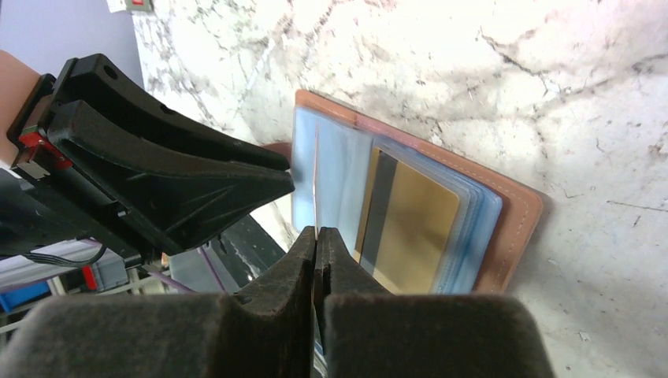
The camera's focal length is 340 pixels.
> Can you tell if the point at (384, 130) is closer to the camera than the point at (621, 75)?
No
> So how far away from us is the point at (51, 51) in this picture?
54.7 cm or so.
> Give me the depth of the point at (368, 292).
About 7.7 cm from the camera.
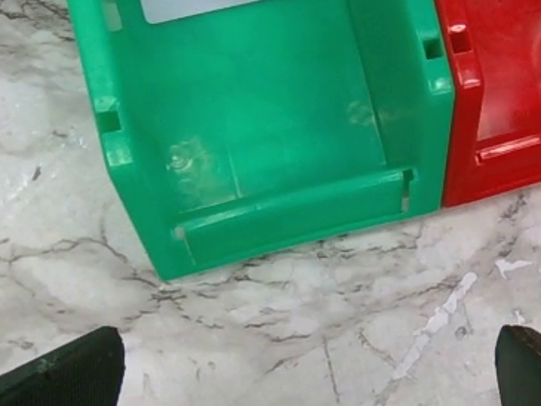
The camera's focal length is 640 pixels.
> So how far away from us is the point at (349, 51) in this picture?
30.1 cm or so.
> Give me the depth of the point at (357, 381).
About 29.3 cm from the camera.
